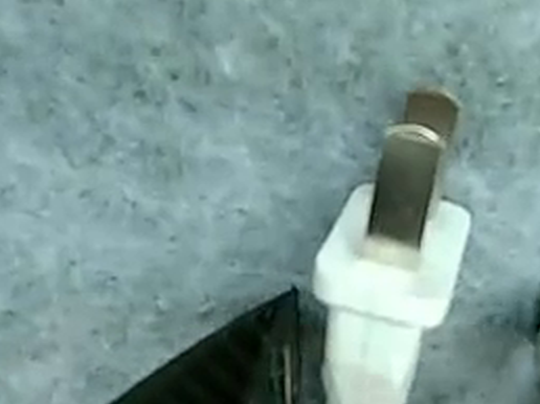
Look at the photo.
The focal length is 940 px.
the two-prong plug located at (390,266) depth estimate	10.0 cm
true distance the two-prong plug located at (390,266) to the point at (185,107)	3.1 cm
distance from the point at (260,396) to the point at (338,143)	3.1 cm
range to the point at (185,107)	11.1 cm
true distance the point at (160,109) to the point at (80,373)	3.9 cm
